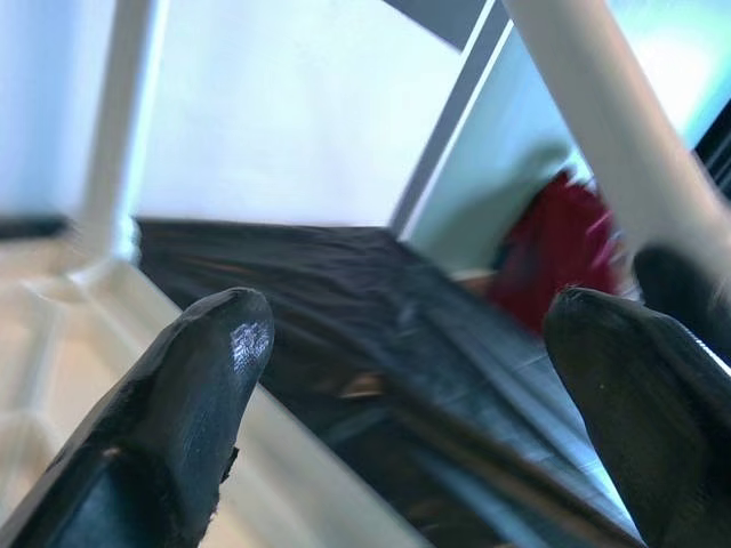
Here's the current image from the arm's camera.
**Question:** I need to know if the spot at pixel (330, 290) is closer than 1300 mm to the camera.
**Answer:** Yep.

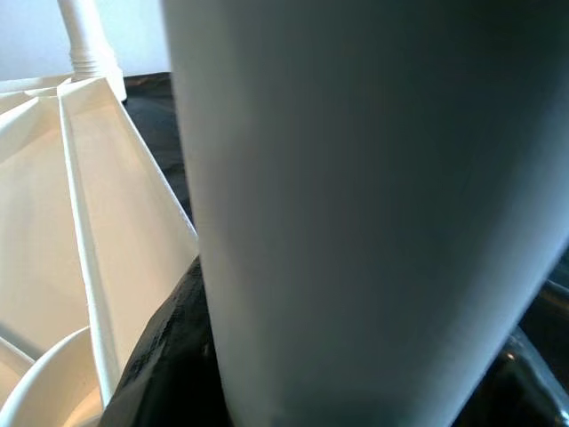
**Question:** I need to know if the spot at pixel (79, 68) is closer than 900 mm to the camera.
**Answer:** Yep.

